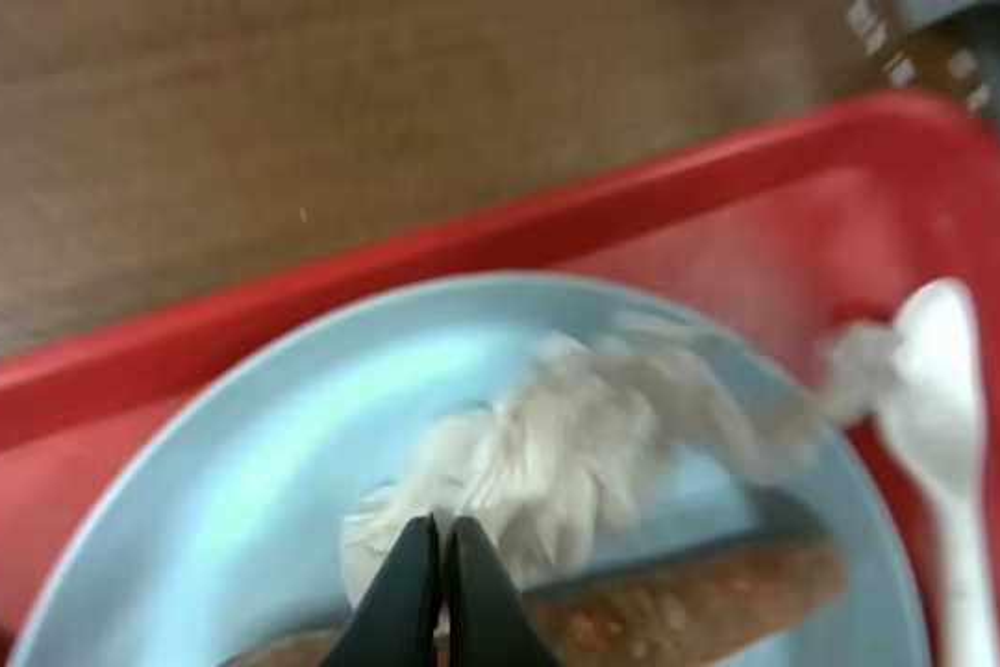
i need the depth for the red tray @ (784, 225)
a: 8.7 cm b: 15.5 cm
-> b
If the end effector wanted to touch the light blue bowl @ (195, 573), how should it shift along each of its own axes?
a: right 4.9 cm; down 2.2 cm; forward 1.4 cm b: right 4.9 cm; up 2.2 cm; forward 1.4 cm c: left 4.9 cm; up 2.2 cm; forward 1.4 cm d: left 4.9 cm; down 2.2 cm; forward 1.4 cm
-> d
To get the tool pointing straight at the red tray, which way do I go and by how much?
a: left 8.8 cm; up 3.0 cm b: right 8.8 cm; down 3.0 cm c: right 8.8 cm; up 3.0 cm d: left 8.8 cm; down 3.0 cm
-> c
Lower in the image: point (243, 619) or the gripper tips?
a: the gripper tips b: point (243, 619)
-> b
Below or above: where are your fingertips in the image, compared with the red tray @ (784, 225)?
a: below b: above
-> a
